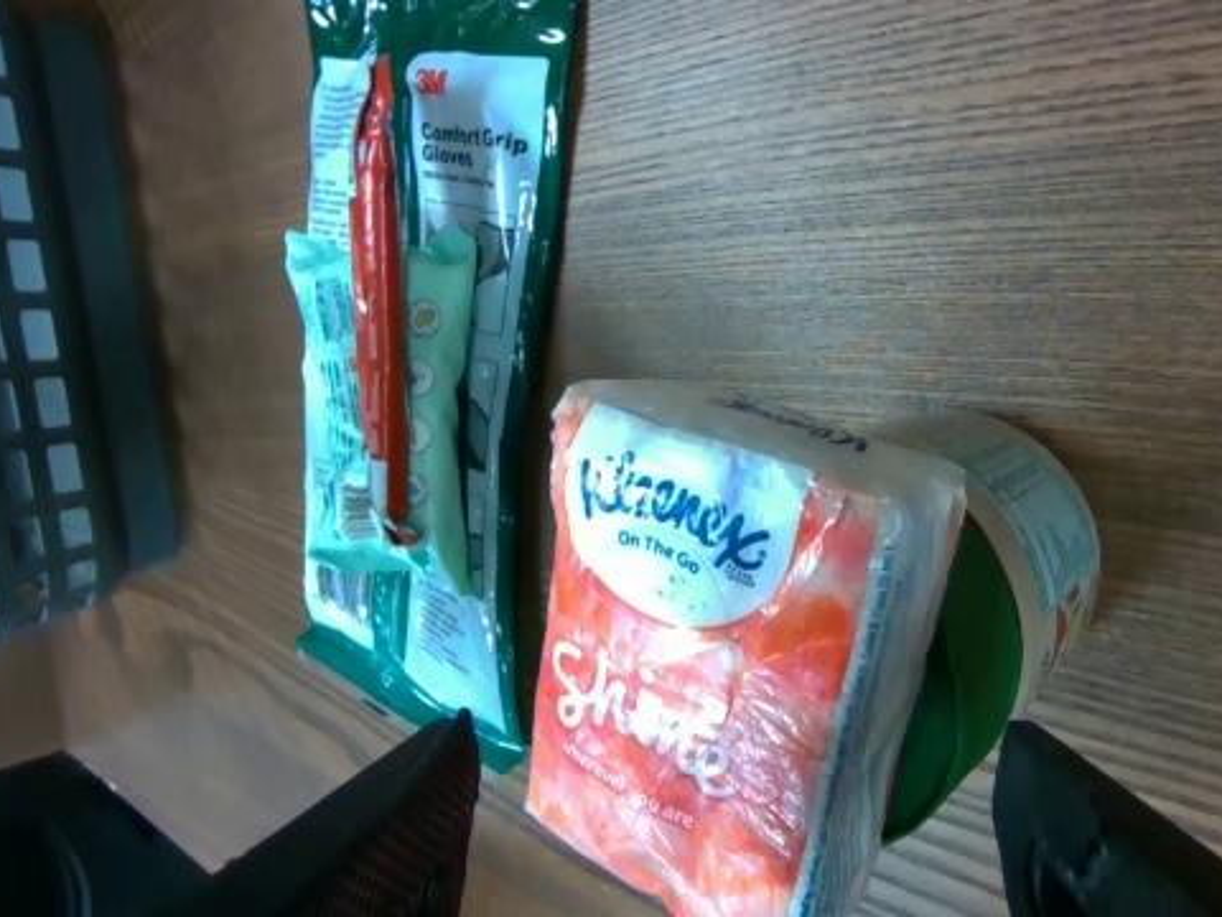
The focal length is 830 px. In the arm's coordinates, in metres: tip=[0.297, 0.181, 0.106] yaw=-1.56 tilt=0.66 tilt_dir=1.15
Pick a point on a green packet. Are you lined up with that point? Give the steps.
Green packet: at (479, 54)
Going straight down, the gripper lands at: (775, 729)
Gap right in the picture: about -0.177 m
Gap up in the picture: about 0.132 m
Picture right, in the arm's axes = (cos(yaw), sin(yaw)) = (cos(-1.56), sin(-1.56)) = (0.011, -1.000)
Picture up, in the arm's axes = (-sin(yaw), cos(yaw)) = (1.000, 0.011)
Move = gap right * picture right + gap up * picture up = -0.177 * (0.011, -1.000) + 0.132 * (1.000, 0.011) = (0.130, 0.178) m
Goal = tip + move = (0.297, 0.181) + (0.130, 0.178) = (0.427, 0.359) m
Length of the move = sqrt(0.130^2 + 0.178^2) = 0.220 m
Lined up (within 0.02 m)? 0.220 >= 0.02, so no
